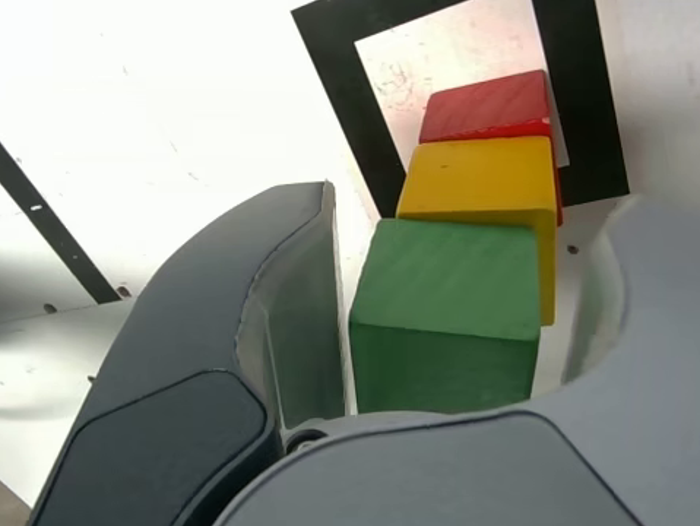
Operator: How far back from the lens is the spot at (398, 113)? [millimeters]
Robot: 219 mm
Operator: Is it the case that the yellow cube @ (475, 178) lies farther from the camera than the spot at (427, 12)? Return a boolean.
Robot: false
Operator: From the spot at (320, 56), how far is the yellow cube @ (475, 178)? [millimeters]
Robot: 89 mm
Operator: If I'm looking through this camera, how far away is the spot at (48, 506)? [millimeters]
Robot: 63 mm
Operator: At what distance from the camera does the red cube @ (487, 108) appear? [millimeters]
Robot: 186 mm
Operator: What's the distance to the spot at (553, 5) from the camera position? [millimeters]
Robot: 184 mm
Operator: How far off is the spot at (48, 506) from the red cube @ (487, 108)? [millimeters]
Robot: 165 mm
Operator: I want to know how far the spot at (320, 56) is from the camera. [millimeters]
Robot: 211 mm
